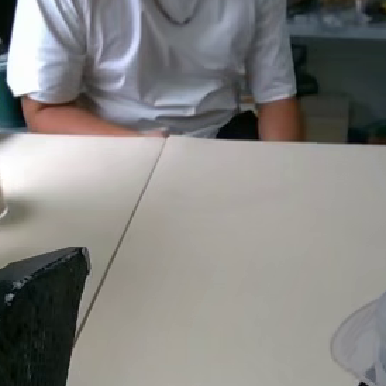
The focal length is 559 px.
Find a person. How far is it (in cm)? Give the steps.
Location: (154, 20)
Edges: (15, 6), (284, 15)
Apparent span = √((284 - 15)² + (15 - 6)²) = 269 px
Physical span ≈ 45.9 cm
Depth = focal length × physical span / apparent span = 559 × 45.9 / 269 = 95.4 cm
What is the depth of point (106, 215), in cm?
53.6
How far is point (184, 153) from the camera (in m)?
0.68
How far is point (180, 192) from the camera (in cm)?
58.1
